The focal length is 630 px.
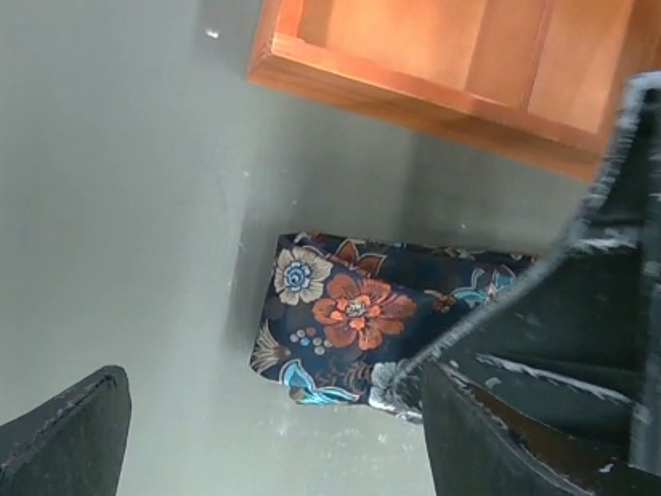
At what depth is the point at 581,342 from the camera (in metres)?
0.172

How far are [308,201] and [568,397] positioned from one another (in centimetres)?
12.4

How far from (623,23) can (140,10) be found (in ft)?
0.662

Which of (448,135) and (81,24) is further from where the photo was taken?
(448,135)

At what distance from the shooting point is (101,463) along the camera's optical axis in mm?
119

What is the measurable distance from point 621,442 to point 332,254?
0.115 m

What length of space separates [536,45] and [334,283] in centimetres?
10.6

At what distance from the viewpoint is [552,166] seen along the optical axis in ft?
0.898

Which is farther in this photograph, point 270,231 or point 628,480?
point 270,231

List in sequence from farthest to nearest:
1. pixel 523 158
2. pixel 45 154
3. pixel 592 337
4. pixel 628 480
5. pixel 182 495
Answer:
pixel 523 158 > pixel 182 495 > pixel 45 154 > pixel 592 337 > pixel 628 480

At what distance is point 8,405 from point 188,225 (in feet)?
0.320

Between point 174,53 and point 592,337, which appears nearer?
point 592,337

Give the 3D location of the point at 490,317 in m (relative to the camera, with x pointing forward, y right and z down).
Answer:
(0.187, 0.046, 0.020)

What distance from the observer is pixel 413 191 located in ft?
0.876

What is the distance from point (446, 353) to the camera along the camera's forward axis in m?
0.198

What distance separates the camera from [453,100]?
21.6 cm

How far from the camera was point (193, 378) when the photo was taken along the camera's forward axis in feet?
0.803

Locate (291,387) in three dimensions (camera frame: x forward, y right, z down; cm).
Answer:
(23.9, -1.5, 5.4)

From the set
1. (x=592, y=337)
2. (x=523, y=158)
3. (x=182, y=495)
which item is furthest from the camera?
(x=523, y=158)

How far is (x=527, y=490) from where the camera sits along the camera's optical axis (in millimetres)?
87

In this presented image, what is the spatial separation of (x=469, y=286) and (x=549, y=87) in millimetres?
92

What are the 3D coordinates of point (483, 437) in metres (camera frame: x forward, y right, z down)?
(0.105, 0.025, 0.032)

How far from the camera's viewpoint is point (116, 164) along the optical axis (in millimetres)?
232
